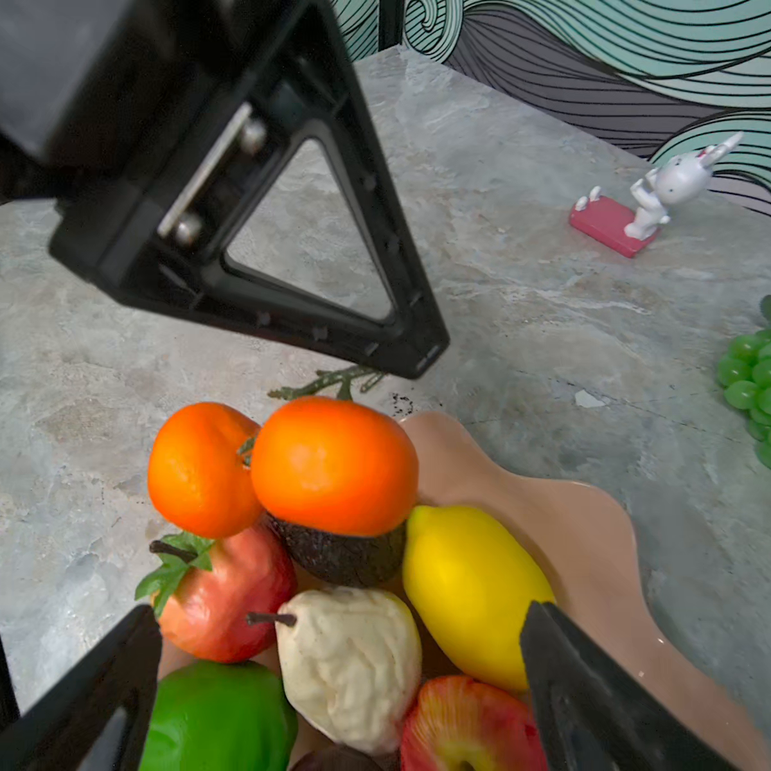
Sorting items by how far they are from the camera, farthest first, does the avocado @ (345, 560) come after the small orange @ (333, 461)? Format: JSON
Answer: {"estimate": "no"}
If the camera moved only as far as the small orange @ (333, 461) is away, would it still fall short of the avocado? Format: JSON
Answer: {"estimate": "yes"}
